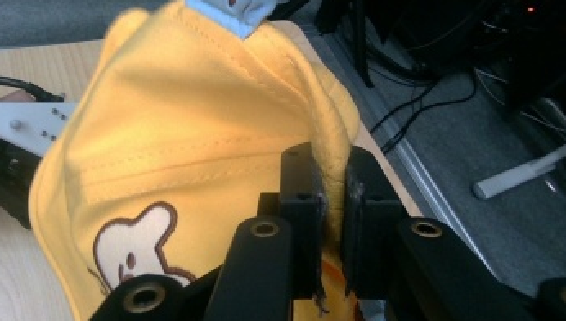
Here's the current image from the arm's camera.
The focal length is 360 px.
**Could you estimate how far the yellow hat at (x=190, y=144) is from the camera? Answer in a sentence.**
It's about 12.0 cm away.

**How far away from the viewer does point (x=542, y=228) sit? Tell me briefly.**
Roughly 135.3 cm from the viewpoint.

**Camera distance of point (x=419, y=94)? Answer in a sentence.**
Point (x=419, y=94) sits about 157.7 cm away.

